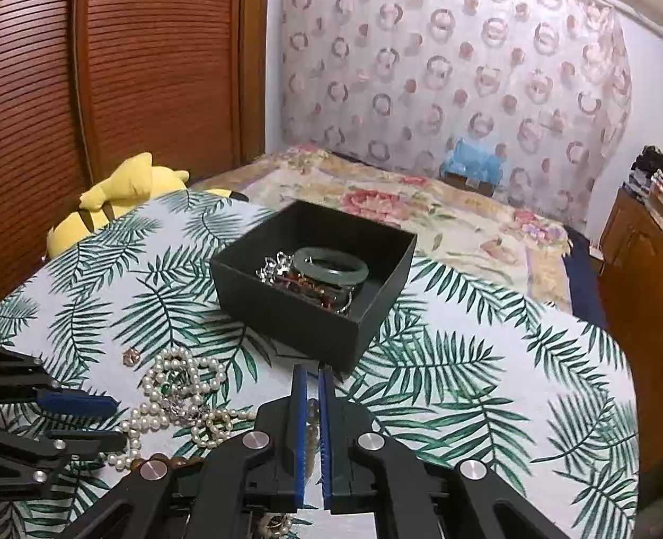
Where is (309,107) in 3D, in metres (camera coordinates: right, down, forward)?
(-0.142, -1.147, 2.114)

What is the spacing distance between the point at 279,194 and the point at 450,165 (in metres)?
1.223

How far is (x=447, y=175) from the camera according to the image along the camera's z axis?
5.880 ft

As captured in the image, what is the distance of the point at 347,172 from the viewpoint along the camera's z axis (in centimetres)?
139.3

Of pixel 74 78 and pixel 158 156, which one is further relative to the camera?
pixel 158 156

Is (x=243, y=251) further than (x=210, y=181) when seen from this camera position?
No

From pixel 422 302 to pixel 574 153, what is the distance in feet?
6.371

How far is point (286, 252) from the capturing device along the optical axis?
331mm

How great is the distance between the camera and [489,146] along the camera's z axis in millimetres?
1747

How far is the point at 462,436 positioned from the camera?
0.623 feet

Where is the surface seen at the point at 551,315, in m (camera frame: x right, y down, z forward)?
(0.239, 0.044, 0.291)

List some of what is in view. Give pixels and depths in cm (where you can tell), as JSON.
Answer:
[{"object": "bed", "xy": [394, 209], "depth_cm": 114.5}, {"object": "yellow plush toy", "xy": [123, 193], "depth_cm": 63.5}, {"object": "green jade bangle", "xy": [333, 267]}]

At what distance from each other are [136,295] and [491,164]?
1986 millimetres

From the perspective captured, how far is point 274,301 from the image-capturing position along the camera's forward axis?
22.4 cm

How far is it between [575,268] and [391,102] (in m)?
1.474

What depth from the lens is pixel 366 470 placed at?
7.0cm

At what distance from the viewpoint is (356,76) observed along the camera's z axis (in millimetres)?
1855

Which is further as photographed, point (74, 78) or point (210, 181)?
point (210, 181)
